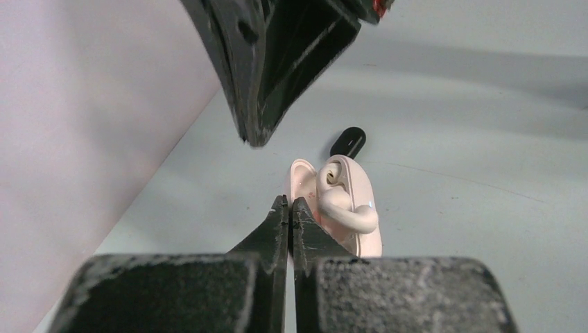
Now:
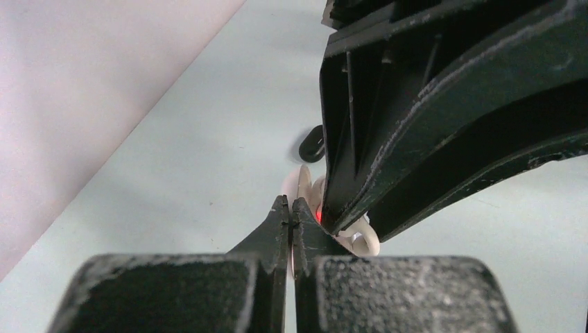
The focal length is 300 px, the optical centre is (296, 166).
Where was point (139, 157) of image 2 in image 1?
[183, 167]
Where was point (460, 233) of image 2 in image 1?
[502, 231]
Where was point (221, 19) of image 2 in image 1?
hidden
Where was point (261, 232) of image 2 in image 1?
on the gripper
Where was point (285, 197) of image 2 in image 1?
on the gripper
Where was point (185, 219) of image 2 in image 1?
[224, 223]
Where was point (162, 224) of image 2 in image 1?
[204, 228]
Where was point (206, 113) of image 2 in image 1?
hidden
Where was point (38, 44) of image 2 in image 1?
[98, 72]
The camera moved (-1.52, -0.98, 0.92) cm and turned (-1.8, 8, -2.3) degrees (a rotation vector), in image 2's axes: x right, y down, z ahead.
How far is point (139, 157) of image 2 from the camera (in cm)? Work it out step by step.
Same point in image 1: (183, 167)
Lens distortion: small
Corrected for the turn = (183, 167) rotated by (1.8, -8, 2.3) degrees = (132, 152)
Parallax in x = 132 - 139 = -7 px, too small to triangulate
Depth ≈ 53.2 cm
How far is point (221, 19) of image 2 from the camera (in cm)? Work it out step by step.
Same point in image 1: hidden, so can't triangulate
Depth ≈ 68.6 cm
